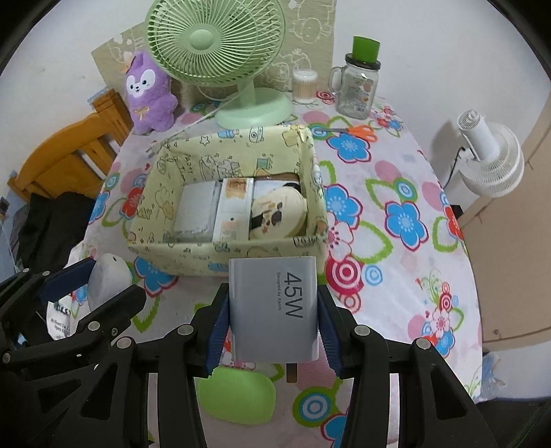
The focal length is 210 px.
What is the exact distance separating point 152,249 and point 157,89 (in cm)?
39.5

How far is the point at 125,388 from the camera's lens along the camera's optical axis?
4.1cm

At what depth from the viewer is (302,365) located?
0.208m

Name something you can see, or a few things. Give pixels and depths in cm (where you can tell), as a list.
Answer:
- box [193,253]: 17.7 cm
- white floor fan [492,162]
- white case [107,281]: 9.8 cm

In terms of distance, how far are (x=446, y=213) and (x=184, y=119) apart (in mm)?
594

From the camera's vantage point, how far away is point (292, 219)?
0.234m

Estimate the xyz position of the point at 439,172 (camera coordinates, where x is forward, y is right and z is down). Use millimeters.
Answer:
(707, 748, -286)

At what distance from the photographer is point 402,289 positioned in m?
0.235

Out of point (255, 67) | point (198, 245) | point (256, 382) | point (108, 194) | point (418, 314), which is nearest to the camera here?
point (198, 245)

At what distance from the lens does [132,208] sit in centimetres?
32.2

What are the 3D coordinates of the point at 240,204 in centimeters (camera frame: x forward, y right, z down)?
(27.0, -4.3, -4.1)

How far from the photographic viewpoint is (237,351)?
98 millimetres

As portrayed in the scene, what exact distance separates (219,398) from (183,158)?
1.020 ft

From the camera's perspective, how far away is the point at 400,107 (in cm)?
47.2

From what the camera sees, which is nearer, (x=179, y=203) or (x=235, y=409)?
(x=235, y=409)

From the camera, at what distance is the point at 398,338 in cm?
20.9

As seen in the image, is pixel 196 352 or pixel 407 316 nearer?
pixel 196 352

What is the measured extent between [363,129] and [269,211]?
29.6 cm
